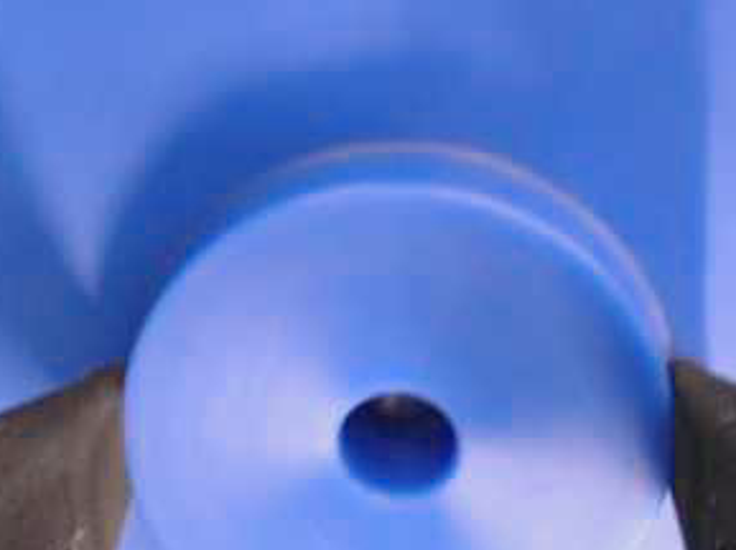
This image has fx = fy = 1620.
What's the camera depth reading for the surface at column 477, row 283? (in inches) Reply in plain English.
About 5.8 inches.
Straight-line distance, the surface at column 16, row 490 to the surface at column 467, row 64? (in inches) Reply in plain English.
Around 2.4 inches.
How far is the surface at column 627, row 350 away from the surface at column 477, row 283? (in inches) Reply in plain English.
It's about 0.6 inches.
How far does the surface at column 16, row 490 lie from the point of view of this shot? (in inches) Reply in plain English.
The camera is 4.9 inches from the surface at column 16, row 490.
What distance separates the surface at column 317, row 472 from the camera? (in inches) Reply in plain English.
It's roughly 6.1 inches from the lens.
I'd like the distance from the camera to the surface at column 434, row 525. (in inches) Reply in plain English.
Somewhere near 6.2 inches.
